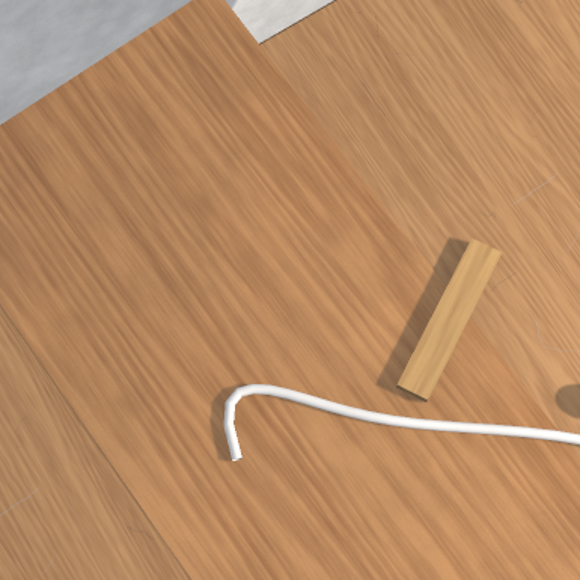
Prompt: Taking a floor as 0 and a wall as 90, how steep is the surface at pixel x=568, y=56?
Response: 0 deg.

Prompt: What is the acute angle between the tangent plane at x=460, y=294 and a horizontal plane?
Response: 0 deg.

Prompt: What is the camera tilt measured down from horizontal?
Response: 74 deg.

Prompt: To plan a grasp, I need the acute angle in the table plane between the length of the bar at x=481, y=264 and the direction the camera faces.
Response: 26 deg.

